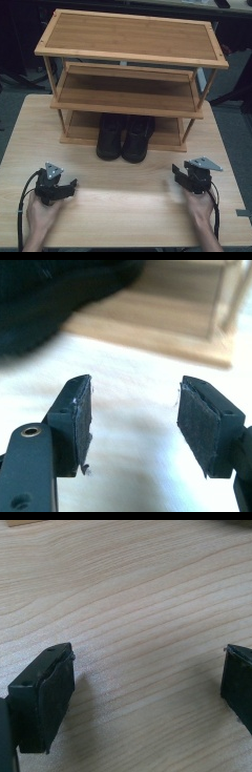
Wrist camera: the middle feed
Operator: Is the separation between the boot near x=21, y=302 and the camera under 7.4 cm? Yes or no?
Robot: no
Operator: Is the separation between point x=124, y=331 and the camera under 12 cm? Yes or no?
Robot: no
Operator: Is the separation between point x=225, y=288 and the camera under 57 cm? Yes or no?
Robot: yes
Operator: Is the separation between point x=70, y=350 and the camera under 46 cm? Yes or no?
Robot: yes
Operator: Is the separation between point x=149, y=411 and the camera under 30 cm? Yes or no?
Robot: yes
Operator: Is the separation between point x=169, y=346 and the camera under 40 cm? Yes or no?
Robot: yes
